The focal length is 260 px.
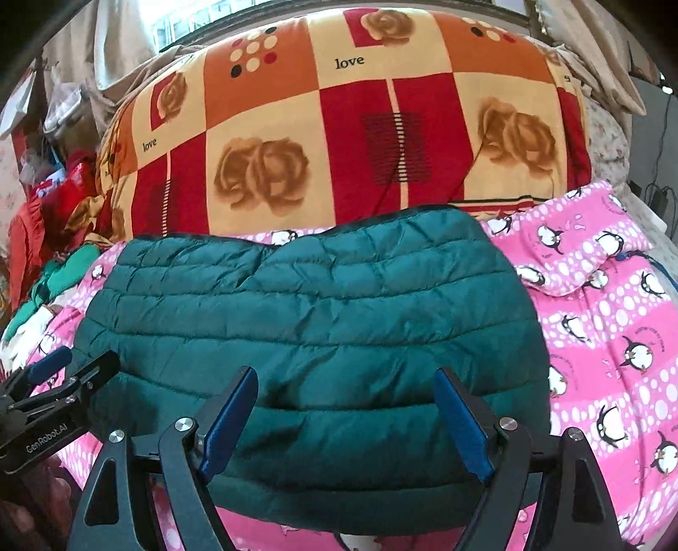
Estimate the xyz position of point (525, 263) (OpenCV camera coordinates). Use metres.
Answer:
(0.274, -0.047, 0.311)

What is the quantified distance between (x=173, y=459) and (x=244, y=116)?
1.874ft

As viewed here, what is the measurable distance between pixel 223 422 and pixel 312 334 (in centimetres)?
9.1

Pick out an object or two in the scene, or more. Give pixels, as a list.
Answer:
- pink blanket (602, 331)

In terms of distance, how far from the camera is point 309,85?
0.379 m

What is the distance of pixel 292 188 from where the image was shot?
17.42 inches

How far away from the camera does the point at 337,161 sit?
41.7 centimetres

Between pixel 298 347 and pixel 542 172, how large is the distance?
51.9 centimetres

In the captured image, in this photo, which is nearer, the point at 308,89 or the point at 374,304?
the point at 374,304

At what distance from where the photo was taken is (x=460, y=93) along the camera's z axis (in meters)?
0.336

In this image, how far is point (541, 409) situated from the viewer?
0.102 meters

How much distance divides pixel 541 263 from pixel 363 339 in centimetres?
33.5

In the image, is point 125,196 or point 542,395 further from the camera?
point 125,196

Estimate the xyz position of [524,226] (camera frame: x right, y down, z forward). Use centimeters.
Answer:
(29.8, -11.2, 33.1)

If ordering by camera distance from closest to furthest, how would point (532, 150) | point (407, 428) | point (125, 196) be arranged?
1. point (407, 428)
2. point (532, 150)
3. point (125, 196)

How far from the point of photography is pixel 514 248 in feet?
1.112

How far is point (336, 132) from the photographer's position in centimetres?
40.3

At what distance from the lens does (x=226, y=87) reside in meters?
0.401
